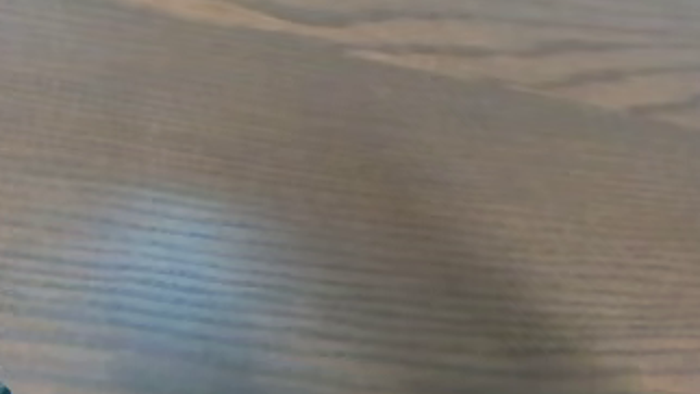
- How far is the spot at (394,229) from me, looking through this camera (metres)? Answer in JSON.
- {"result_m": 0.261}
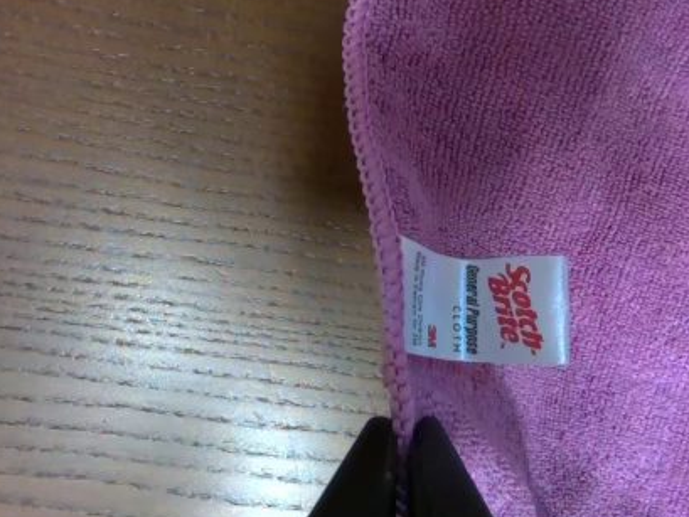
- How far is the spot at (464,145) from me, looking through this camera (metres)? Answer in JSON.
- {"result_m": 0.127}
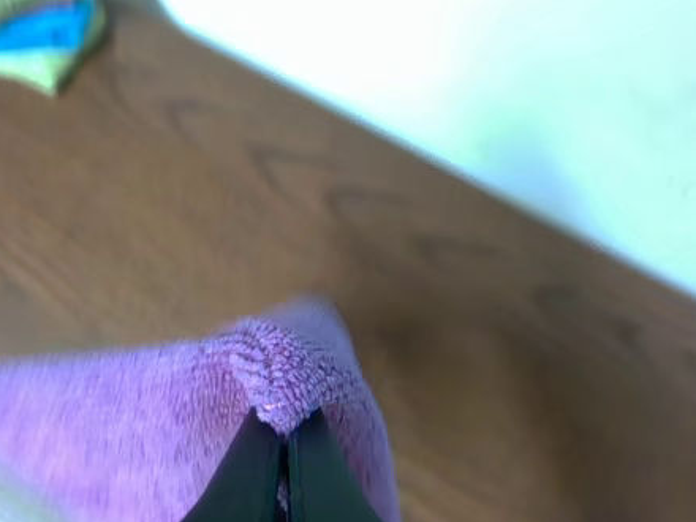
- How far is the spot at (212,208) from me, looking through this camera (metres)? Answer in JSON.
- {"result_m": 0.514}
